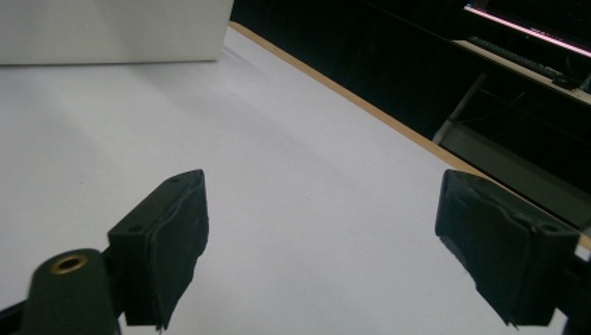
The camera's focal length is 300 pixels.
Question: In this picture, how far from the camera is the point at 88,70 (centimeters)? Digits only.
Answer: 31.3

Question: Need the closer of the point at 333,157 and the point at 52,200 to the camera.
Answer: point at 52,200

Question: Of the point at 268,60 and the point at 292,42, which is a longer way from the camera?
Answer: point at 292,42

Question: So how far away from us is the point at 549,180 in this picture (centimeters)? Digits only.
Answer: 141.6

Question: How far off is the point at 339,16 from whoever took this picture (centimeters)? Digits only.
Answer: 145.4

